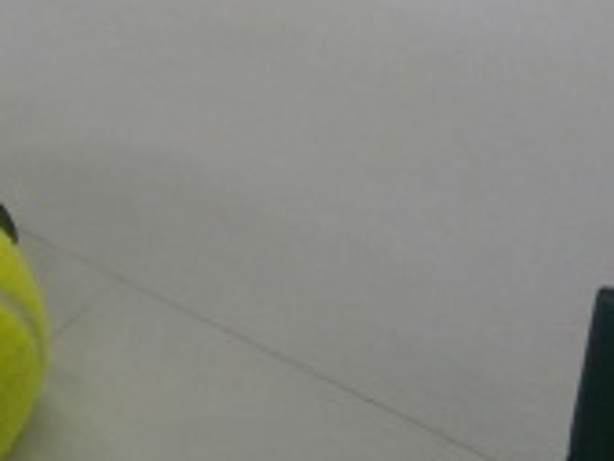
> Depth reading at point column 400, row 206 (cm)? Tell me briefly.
In camera coordinates, point column 400, row 206 has a depth of 24.0 cm.
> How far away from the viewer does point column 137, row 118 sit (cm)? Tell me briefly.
Point column 137, row 118 sits 27.4 cm from the camera.
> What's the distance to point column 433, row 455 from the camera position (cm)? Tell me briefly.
The range from the camera to point column 433, row 455 is 17.6 cm.
